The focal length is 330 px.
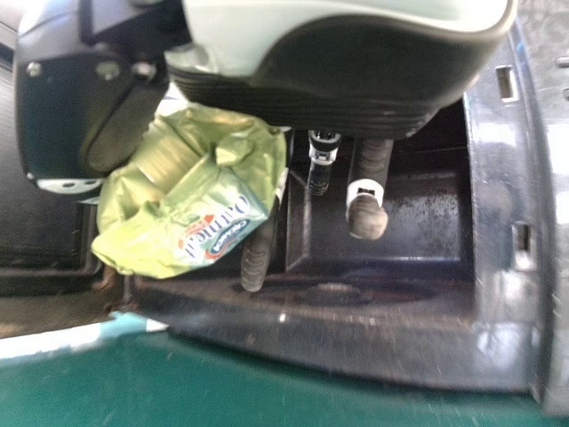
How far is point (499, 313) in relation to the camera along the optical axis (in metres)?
0.148

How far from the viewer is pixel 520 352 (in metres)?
0.138

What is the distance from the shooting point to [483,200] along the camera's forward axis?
16.1 cm

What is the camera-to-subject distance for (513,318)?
14.3 cm

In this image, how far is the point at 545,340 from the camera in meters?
0.127

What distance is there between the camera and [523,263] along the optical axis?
0.144 metres

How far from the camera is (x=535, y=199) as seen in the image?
141 mm

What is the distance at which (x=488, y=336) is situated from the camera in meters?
0.150
